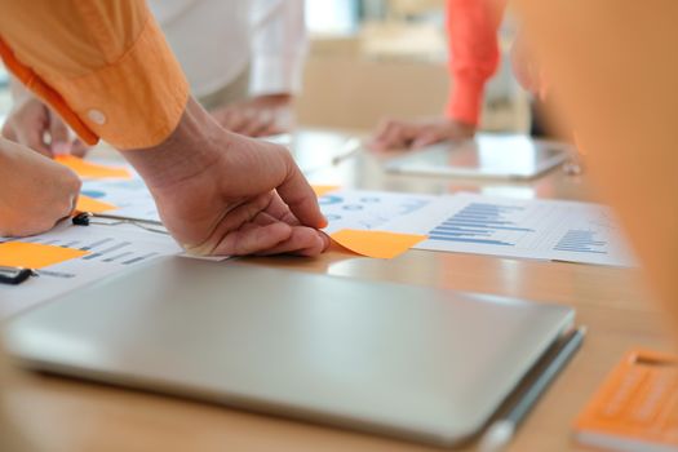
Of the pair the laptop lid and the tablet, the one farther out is the tablet.
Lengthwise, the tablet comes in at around 0.22 metres.
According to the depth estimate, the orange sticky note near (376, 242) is 1.29 metres from the camera.
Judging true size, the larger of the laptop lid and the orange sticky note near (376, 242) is the laptop lid.
